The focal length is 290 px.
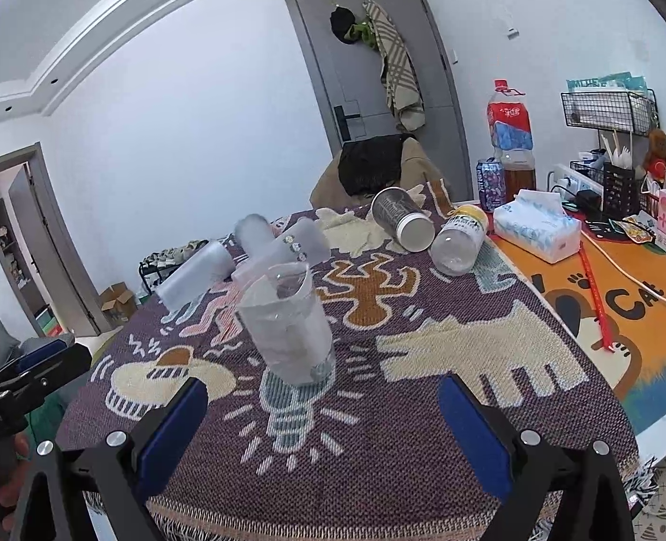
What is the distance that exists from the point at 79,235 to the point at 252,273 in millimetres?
2882

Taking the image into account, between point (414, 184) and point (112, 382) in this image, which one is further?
point (414, 184)

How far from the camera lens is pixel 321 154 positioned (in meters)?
1.79

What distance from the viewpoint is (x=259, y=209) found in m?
1.97

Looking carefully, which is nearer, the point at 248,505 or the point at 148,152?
the point at 248,505

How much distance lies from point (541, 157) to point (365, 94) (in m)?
1.12

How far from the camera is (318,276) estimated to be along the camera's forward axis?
18.53 inches

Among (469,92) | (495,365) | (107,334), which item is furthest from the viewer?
(107,334)

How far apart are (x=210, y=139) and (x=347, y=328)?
1916 millimetres

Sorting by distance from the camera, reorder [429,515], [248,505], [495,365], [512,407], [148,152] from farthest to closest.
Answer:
[148,152]
[495,365]
[512,407]
[248,505]
[429,515]

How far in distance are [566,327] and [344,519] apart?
27.3cm

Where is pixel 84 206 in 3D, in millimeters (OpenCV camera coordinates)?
(-2271, -652, 1926)

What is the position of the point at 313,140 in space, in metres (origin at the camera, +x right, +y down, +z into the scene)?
(-0.118, -0.839, 1.750)

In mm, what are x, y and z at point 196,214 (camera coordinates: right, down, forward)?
(-1012, -435, 1991)

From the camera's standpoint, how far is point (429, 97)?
1.57m

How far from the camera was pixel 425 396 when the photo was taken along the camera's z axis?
0.728 ft

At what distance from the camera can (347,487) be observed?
0.17 m

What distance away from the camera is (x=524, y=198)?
0.39 metres

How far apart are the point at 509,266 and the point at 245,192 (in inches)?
73.04

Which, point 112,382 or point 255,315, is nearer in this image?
point 255,315

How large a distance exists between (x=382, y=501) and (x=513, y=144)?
0.66 meters

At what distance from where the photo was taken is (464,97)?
4.776ft

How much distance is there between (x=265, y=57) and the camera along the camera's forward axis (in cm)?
149.3
